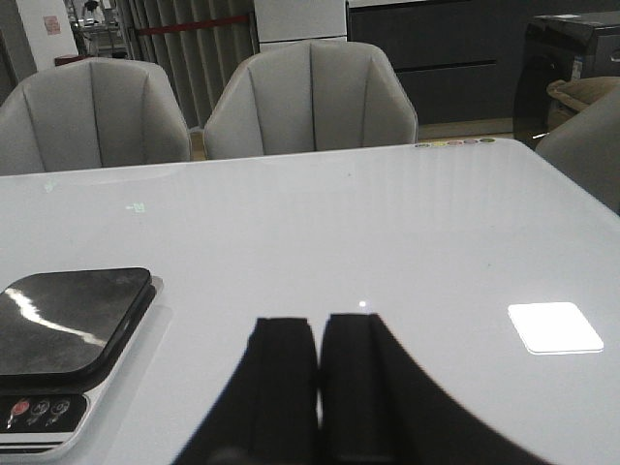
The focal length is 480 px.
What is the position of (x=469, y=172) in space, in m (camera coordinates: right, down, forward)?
(0.248, -0.074, 0.731)

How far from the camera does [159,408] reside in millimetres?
350

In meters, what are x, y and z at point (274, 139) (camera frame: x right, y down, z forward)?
(-0.080, -0.200, 1.175)

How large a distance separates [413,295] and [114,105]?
993mm

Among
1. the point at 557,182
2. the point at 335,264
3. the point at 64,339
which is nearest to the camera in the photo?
the point at 64,339

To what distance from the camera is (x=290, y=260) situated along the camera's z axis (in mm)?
535

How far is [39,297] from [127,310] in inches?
3.76

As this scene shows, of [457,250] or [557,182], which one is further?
[557,182]

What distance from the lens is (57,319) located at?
1.303 ft

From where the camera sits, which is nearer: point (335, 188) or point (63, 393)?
point (63, 393)

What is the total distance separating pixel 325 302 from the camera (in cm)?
45.6

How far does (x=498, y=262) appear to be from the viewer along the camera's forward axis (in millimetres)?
496

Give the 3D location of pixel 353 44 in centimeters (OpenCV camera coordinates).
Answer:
(11.1, -42.7, 115.4)

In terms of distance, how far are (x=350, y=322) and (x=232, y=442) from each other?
0.162 ft

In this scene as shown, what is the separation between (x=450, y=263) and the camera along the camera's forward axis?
0.502m

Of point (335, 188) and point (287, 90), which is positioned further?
point (287, 90)

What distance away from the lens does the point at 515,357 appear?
0.368m

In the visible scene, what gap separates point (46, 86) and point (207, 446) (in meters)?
1.303

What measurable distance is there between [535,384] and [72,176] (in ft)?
2.733

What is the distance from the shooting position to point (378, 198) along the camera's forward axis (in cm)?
67.3

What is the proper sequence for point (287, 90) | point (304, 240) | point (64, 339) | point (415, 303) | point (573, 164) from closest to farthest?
point (64, 339), point (415, 303), point (304, 240), point (573, 164), point (287, 90)

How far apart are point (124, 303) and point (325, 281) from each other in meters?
0.192

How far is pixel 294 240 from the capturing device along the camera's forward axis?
1.895 feet
